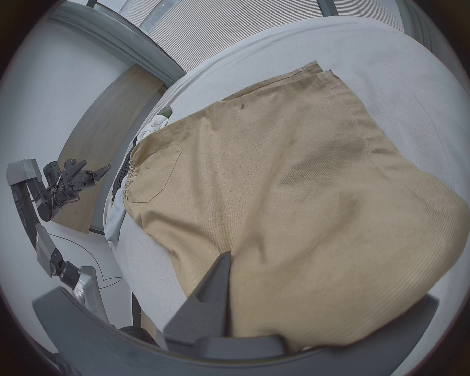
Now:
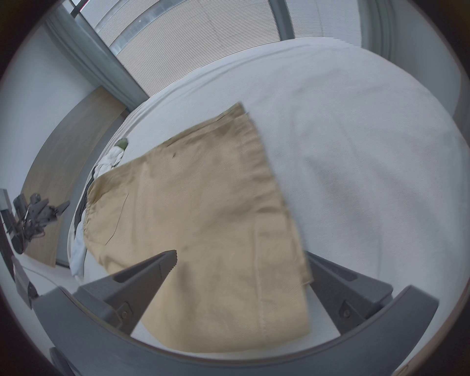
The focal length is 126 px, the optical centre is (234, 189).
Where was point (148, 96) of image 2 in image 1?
[186, 72]
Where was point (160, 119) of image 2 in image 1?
[211, 83]
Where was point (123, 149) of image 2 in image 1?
[167, 117]
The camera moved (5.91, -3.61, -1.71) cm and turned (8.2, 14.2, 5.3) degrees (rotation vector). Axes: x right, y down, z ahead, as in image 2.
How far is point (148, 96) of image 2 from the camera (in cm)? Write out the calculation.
In image 1: (186, 72)
Lens distortion: too large to triangulate
Depth ≈ 91.0 cm
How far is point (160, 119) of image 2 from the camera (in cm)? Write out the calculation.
In image 1: (211, 83)
Lens distortion: too large to triangulate
Depth ≈ 33.6 cm
